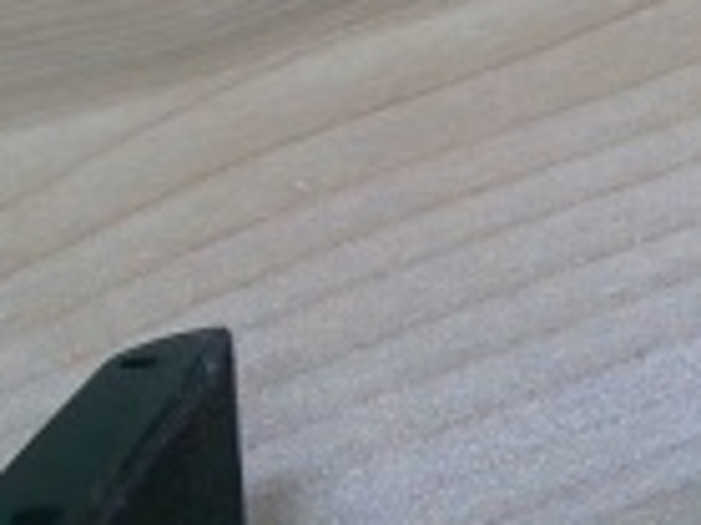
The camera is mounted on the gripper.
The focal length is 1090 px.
Does the surface at 542,441 fall at a range of less than 0.2 meters from the camera? Yes.
closer one? the surface at 184,522 / the surface at 68,169 The surface at 184,522.
Find the distance between the surface at 88,320 and the camera. Report lengths in m. About 0.122 meters.
The surface at 184,522 is how far from the surface at 501,386? Report lengths in m. About 0.046 meters.
Work out how far the surface at 501,386 is from the camera's viewpoint. Report lengths in m. About 0.112 meters.
Determine whether the surface at 194,295 is located at a distance greater than 0.06 meters from the camera. Yes.
What is the direct line distance between the surface at 506,507 and the surface at 194,295? Report lengths in m. About 0.042 meters.
If I'm looking through this camera, how far away is the surface at 506,507? Report lengths in m. About 0.105 meters.
